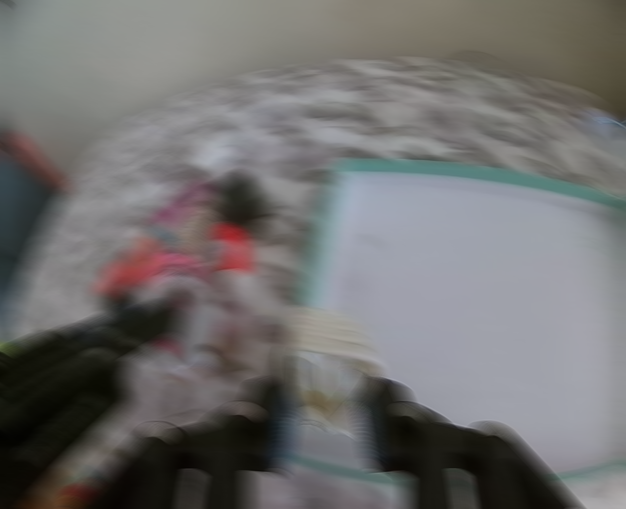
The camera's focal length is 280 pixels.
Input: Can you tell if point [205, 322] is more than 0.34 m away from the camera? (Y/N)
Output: N
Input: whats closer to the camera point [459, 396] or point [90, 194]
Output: point [459, 396]
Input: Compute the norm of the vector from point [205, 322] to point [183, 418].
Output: Estimated: 0.109 m.
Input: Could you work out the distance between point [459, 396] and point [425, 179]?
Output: Approximately 0.178 m.
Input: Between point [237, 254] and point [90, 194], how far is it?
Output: 0.532 m
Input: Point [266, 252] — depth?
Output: Looks like 0.256 m.
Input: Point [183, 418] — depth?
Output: Depth: 0.196 m.
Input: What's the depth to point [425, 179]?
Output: Somewhere near 0.231 m.
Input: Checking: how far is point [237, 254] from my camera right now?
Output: I'd estimate 0.241 m.
